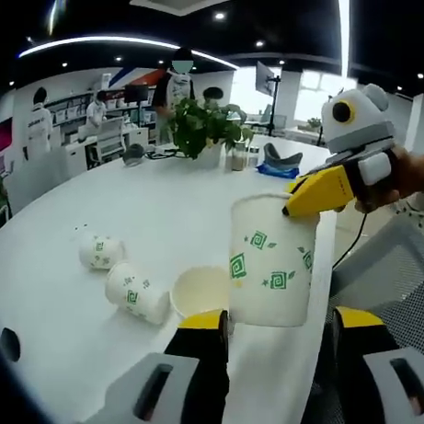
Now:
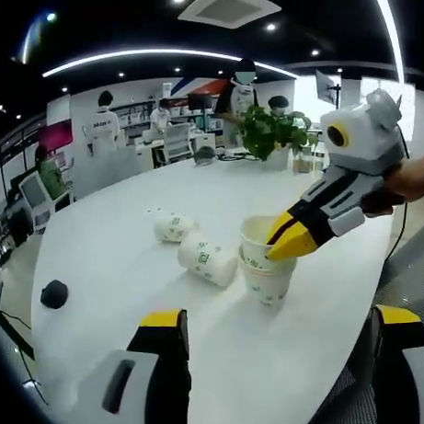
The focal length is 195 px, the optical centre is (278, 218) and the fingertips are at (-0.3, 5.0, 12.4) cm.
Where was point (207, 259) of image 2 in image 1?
[136, 298]
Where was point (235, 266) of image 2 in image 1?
[168, 301]
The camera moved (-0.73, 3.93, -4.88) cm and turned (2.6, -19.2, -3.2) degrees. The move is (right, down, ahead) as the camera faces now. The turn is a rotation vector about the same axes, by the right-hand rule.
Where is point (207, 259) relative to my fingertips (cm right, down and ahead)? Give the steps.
Match in image 1: (136, 298)
Lens distortion: too large to triangulate
Depth by eye ≈ 27.4 cm
Right of the camera ≈ -10.7 cm
Down from the camera ≈ 6.1 cm
Offset = (right, down, depth) − fingertips = (-10.7, 6.1, 27.4) − (-0.3, 5.0, 12.4) = (-10.4, 1.1, 15.0) cm
Would the fingertips close on that exact spot? no
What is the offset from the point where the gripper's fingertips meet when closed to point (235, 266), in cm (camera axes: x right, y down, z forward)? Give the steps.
Match in image 1: (168, 301)
Lens distortion: too large to triangulate
Depth by eye ≈ 30.8 cm
Right of the camera ≈ -7.0 cm
Down from the camera ≈ 7.8 cm
Offset = (right, down, depth) − fingertips = (-7.0, 7.8, 30.8) − (-0.3, 5.0, 12.4) = (-6.7, 2.8, 18.4) cm
Would the fingertips close on that exact spot? no
